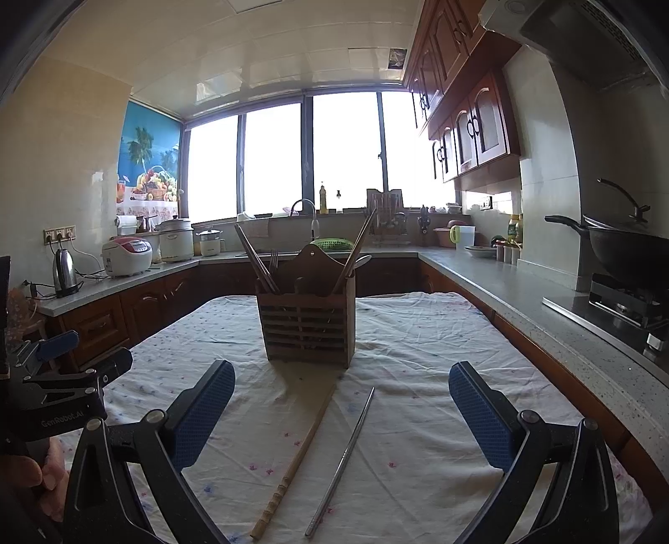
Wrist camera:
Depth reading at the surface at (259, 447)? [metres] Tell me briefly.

Depth: 0.23 m.

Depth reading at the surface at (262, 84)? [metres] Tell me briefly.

Depth: 1.73 m.

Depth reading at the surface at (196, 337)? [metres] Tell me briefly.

Depth: 0.50 m.

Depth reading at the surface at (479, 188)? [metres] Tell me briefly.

Depth: 1.65 m.

